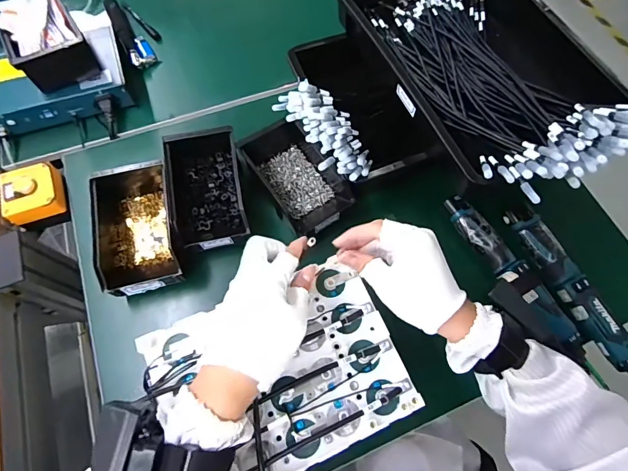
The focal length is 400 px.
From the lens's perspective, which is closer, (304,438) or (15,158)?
(304,438)

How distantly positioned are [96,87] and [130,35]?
0.181 metres

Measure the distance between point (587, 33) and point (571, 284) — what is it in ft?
6.411

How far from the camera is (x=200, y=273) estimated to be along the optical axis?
601 millimetres

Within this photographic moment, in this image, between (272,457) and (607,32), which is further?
(607,32)

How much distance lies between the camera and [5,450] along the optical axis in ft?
1.618

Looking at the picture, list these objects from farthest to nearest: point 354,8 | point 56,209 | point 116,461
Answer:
point 56,209 → point 354,8 → point 116,461

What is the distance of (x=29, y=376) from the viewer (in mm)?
577

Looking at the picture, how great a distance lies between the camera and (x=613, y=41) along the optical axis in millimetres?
1721

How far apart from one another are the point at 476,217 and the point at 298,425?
1.244ft

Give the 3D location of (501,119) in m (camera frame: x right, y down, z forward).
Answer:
(0.265, -0.164, 0.531)

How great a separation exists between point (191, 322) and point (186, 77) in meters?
0.572

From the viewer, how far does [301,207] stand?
2.042 ft

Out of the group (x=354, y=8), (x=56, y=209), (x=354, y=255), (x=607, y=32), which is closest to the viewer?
(x=354, y=255)

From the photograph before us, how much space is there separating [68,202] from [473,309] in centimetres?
61.1

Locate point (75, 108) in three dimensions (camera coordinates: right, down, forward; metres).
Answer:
(-0.391, -0.212, 0.683)

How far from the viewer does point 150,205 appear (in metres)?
0.631

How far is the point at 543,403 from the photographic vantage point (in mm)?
343

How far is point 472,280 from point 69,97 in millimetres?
706

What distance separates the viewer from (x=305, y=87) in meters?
0.551

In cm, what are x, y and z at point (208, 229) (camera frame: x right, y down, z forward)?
(-15.3, -0.9, 60.1)

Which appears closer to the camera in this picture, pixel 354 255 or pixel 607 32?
pixel 354 255

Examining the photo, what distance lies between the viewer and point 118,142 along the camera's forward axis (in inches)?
26.62
